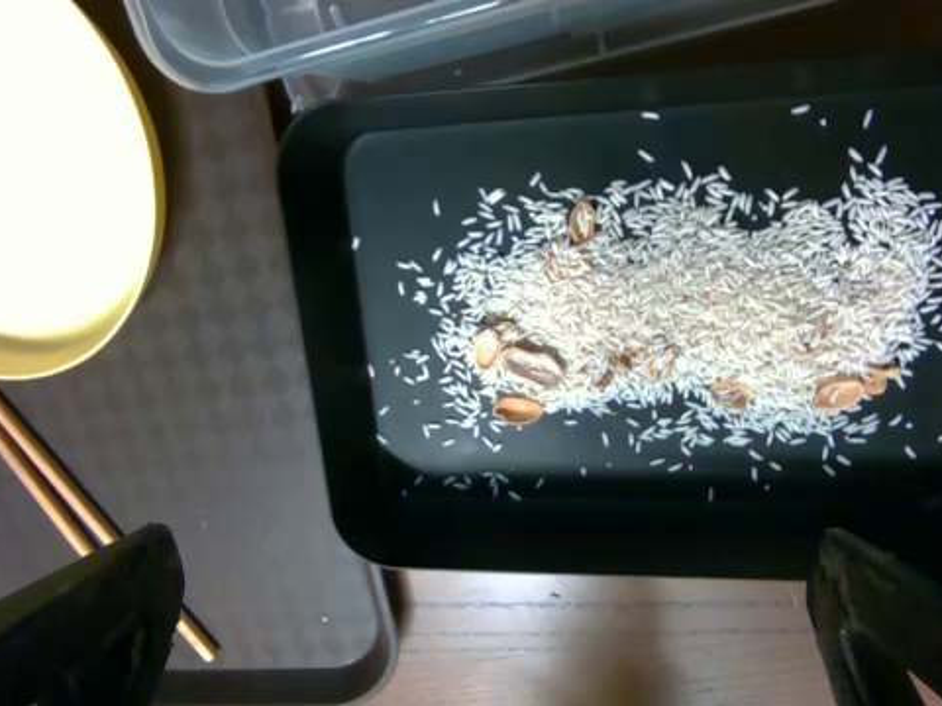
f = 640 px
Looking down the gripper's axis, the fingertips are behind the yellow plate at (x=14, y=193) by 8 in.
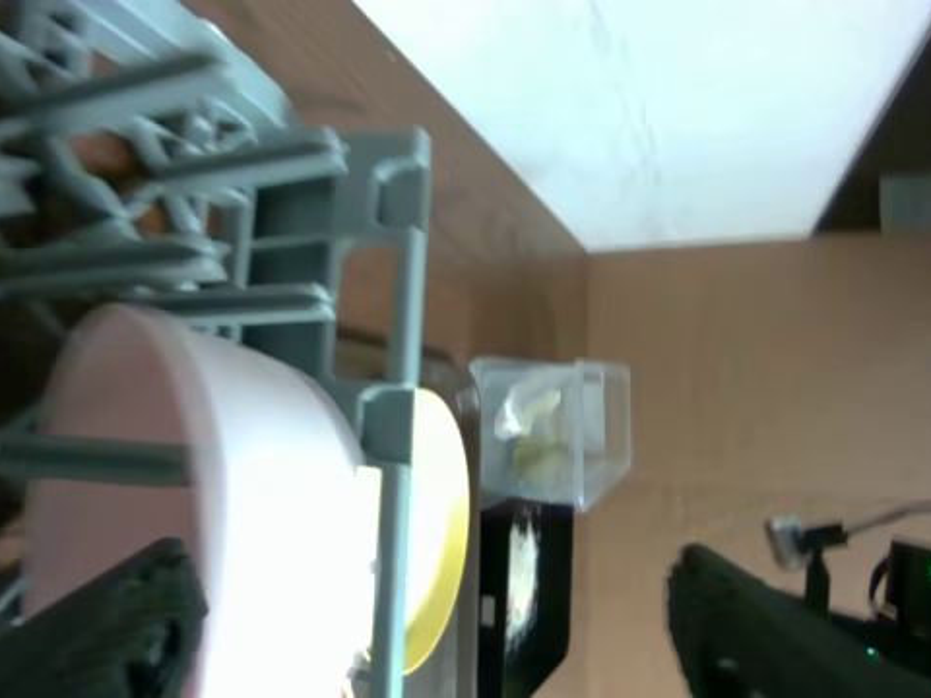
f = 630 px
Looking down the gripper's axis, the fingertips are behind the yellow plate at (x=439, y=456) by 12 in.
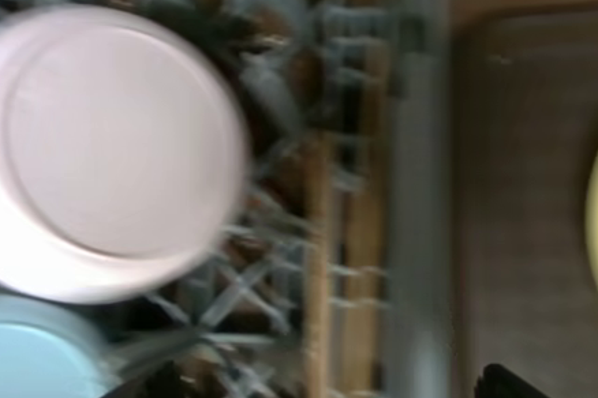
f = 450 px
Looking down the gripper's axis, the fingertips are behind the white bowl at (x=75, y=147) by 3 in.
